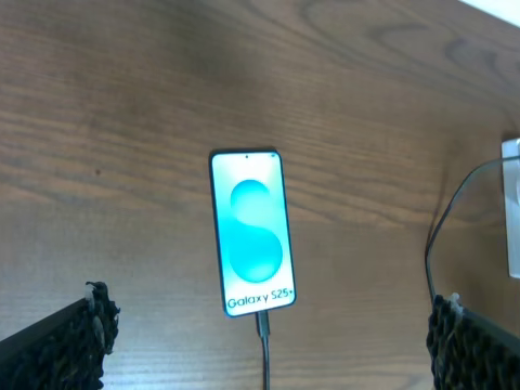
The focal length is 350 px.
For alignment with the phone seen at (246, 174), is a left correction of the hand required? Write 1 for yes and 0 for no. 1
